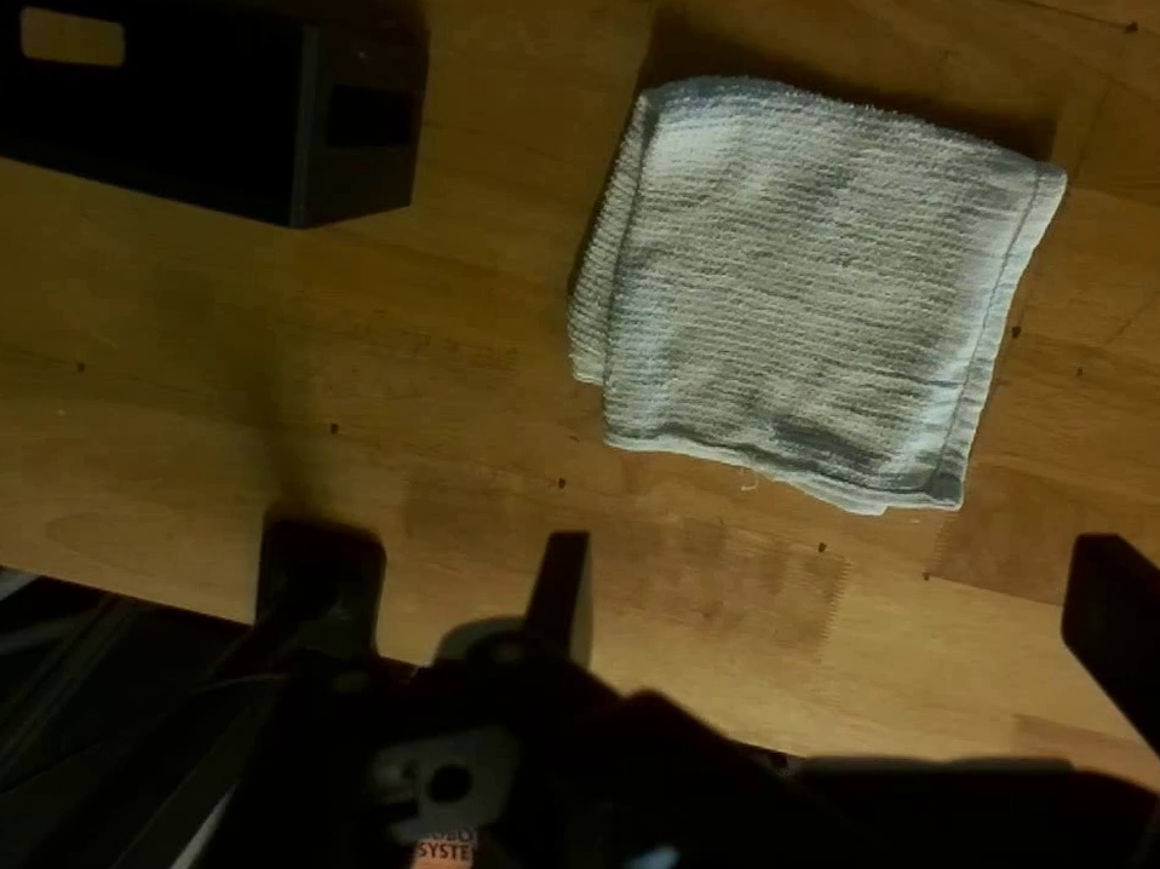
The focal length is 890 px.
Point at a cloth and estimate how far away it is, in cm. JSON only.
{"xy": [814, 295], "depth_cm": 47.2}
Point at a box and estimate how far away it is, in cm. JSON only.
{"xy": [164, 120], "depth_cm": 39.4}
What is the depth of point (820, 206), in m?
0.456
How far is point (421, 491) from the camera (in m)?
0.541
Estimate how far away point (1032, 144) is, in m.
0.455
